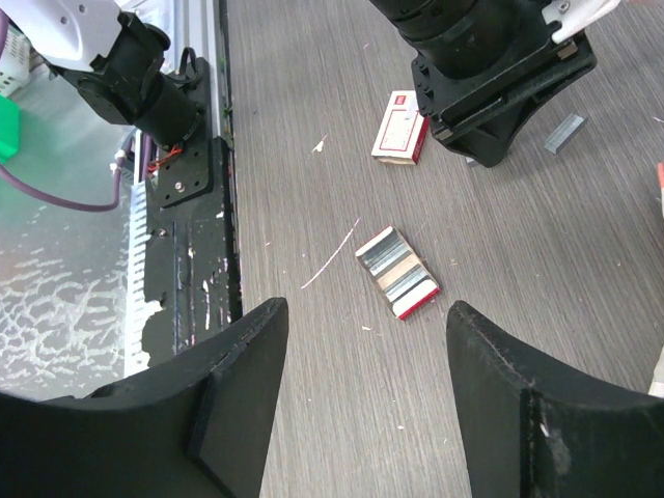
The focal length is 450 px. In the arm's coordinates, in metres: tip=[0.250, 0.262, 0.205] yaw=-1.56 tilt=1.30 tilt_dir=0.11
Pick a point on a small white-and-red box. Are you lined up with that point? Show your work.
Small white-and-red box: pixel (398, 145)
Where the gripper would land if it went straight down: (460, 382)
Offset right in the image ≈ -0.034 m
Offset up in the image ≈ 0.199 m
Image right, in the arm's axes = (cos(yaw), sin(yaw)) = (cos(-1.56), sin(-1.56)) = (0.011, -1.000)
Image up, in the arm's axes = (-sin(yaw), cos(yaw)) = (1.000, 0.011)
Move = offset right * image right + offset up * image up = -0.034 * (0.011, -1.000) + 0.199 * (1.000, 0.011) = (0.199, 0.036) m
New position = tip + move = (0.250, 0.262) + (0.199, 0.036) = (0.449, 0.298) m
Length of the move = sqrt(0.199^2 + 0.036^2) = 0.202 m
Lined up (within 0.02 m)? 0.202 >= 0.02, so no
